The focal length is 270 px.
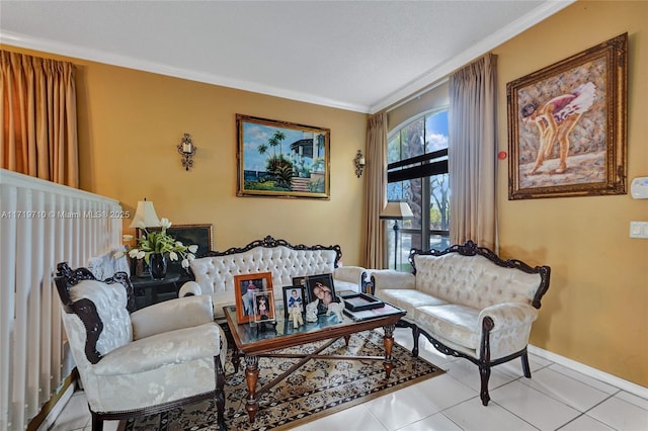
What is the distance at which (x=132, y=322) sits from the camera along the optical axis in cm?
197

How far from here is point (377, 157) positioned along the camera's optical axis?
470 cm

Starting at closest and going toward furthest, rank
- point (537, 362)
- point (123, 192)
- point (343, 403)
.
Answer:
point (343, 403)
point (537, 362)
point (123, 192)

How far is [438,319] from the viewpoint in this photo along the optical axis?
2320 mm

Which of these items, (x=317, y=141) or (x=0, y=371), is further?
(x=317, y=141)

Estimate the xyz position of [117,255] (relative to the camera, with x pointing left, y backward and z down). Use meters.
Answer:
(2.24, -2.92, 0.43)

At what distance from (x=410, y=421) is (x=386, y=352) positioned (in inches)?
20.8

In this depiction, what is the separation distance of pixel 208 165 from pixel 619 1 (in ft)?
14.6

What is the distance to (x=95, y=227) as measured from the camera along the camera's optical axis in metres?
2.58

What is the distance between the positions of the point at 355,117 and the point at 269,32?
7.70ft

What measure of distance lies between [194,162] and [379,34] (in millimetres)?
2813

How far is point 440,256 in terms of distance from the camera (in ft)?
10.3

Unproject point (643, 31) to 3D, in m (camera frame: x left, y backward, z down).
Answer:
(-2.40, -2.02, -1.38)

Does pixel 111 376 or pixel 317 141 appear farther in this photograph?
pixel 317 141

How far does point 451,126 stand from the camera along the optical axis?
344cm

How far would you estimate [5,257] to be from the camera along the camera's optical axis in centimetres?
132

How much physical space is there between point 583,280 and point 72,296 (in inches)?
147

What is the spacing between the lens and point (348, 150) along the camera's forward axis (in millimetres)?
4855

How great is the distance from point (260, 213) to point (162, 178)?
4.55 feet

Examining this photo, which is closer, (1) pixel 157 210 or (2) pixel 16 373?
(2) pixel 16 373

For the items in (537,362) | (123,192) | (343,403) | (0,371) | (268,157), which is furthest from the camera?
(268,157)

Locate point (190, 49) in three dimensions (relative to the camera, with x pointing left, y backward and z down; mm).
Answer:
(1571, -3170, -1965)

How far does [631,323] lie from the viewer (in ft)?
6.80
